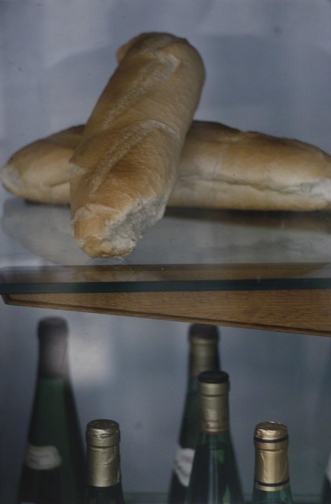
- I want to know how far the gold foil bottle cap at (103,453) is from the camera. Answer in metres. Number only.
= 0.791
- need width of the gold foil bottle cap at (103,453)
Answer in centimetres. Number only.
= 2.8
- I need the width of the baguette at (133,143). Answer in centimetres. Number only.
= 9.0
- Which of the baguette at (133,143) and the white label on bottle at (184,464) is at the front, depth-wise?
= baguette
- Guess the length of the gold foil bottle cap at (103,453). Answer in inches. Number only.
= 2.3
